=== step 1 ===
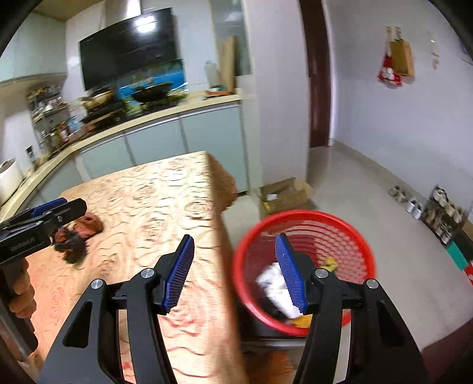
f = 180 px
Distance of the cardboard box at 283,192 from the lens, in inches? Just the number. 42.3
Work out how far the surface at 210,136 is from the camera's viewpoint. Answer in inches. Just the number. 43.5
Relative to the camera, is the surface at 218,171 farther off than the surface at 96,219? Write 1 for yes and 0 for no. 1
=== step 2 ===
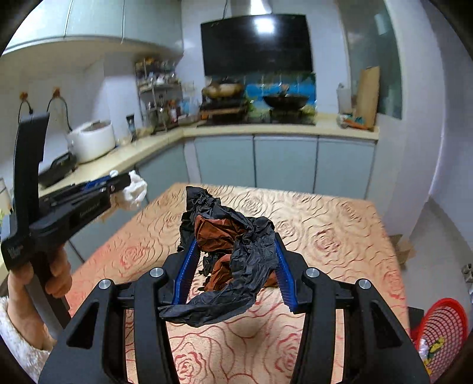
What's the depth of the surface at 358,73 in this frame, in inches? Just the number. 34.2
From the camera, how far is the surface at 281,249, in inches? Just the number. 3.8
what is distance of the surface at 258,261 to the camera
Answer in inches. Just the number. 3.6
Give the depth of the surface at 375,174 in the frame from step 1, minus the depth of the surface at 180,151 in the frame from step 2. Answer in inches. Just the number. 15.8
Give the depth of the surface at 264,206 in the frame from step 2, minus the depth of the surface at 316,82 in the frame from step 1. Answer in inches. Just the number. -46.5
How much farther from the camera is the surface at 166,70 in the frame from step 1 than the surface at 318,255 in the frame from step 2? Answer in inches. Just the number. 35.4
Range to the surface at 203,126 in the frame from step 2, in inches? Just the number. 43.3
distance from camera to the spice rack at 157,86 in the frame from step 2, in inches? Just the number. 41.5
